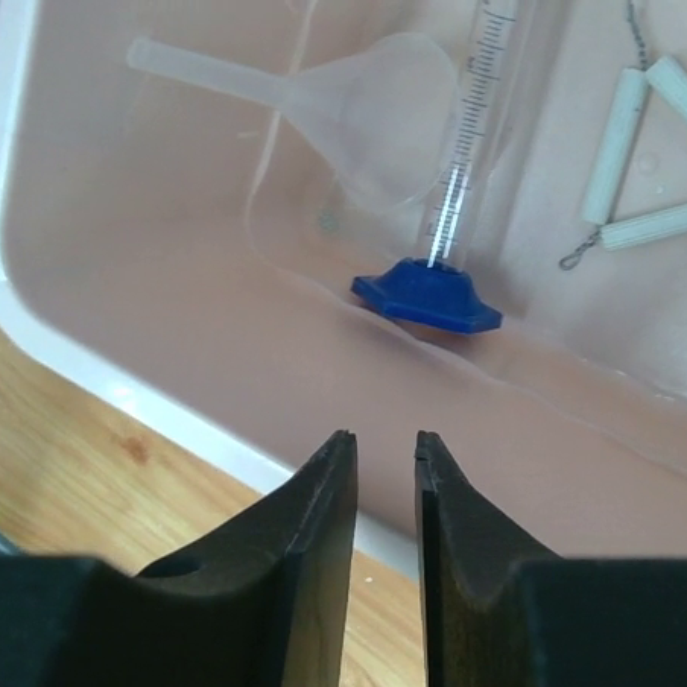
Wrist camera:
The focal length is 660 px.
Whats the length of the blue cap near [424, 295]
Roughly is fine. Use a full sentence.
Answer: The longest measurement of the blue cap near [424, 295] is around 52 mm.
